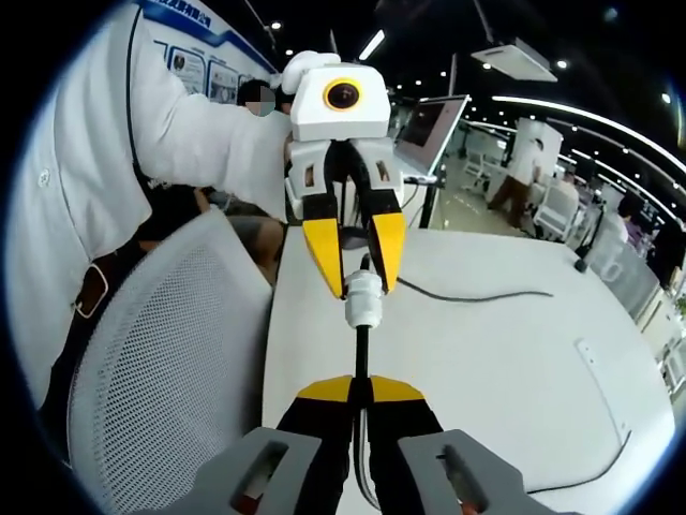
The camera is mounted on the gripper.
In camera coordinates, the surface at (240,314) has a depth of 277 millimetres.
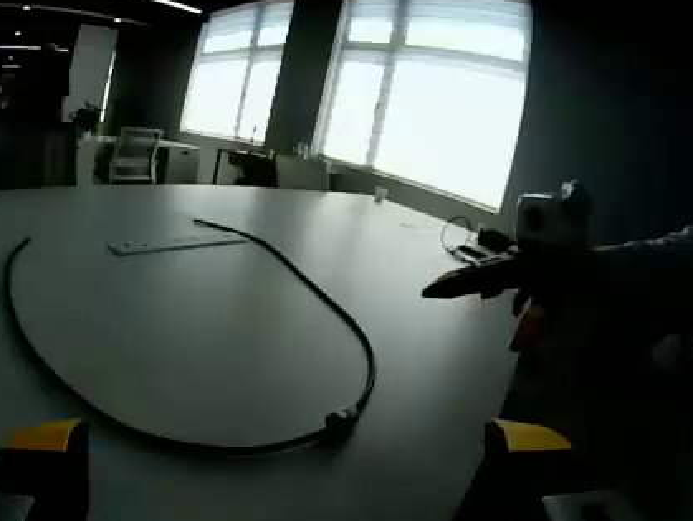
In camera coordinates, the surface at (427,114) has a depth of 2523 millimetres.
